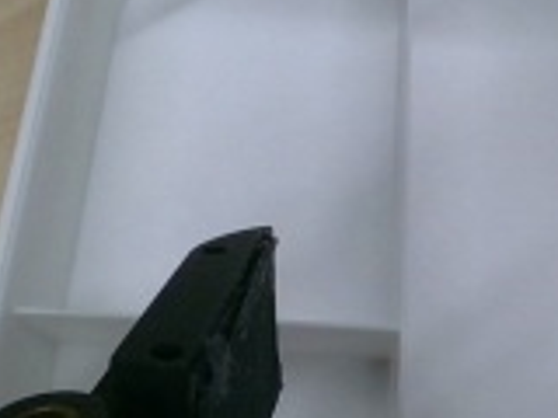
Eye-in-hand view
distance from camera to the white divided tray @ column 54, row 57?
0.178 metres
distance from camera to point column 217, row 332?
0.080 metres
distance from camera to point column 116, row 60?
0.205 metres
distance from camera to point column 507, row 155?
0.186 metres
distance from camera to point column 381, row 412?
0.164 metres
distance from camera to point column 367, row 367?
0.168 metres
